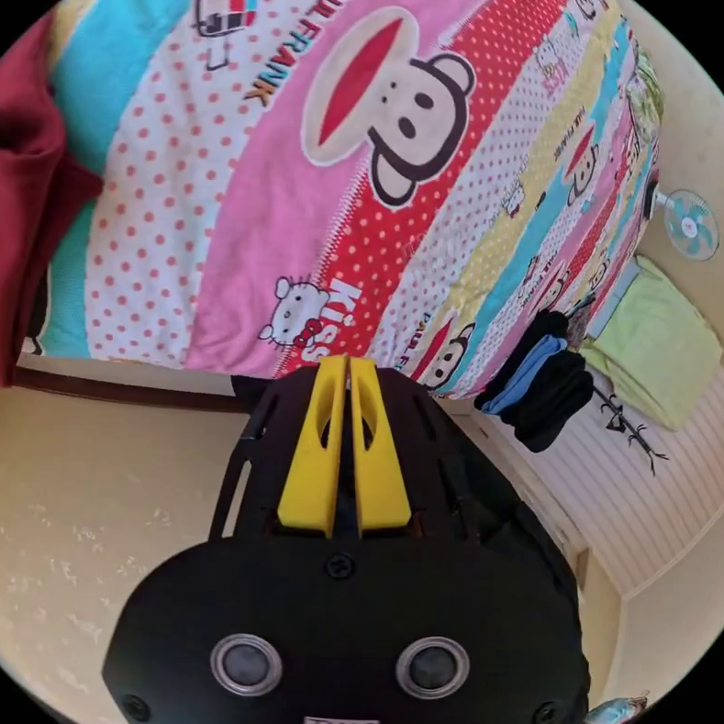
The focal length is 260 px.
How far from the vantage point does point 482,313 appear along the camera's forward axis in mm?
441

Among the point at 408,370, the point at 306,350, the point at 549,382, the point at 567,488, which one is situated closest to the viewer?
the point at 306,350

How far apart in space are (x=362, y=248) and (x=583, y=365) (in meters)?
0.68

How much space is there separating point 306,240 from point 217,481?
889mm

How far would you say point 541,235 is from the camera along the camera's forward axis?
15.39 inches

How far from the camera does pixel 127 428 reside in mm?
666

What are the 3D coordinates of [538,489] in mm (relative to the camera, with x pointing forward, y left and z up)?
(2094, -1816, -1289)

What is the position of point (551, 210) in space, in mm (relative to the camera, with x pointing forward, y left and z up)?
(358, -356, 281)

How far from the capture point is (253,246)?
0.635 ft

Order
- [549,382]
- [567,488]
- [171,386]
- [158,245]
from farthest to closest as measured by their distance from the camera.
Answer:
[567,488] → [171,386] → [549,382] → [158,245]

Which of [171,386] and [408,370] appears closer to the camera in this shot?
[408,370]

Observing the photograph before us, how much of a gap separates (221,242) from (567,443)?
282.7 cm

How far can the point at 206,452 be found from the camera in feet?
2.68

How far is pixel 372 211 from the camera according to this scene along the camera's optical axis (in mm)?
223

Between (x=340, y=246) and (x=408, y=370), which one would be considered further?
(x=408, y=370)

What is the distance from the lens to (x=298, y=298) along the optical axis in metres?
0.24

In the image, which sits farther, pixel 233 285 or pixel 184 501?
pixel 184 501

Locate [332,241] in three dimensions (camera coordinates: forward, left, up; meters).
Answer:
(0.224, 0.027, 0.112)

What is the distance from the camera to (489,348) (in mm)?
547

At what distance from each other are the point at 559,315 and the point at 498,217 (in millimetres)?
441

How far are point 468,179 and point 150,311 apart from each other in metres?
0.35

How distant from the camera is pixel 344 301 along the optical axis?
0.27 metres

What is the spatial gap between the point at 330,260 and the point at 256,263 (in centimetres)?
7.1
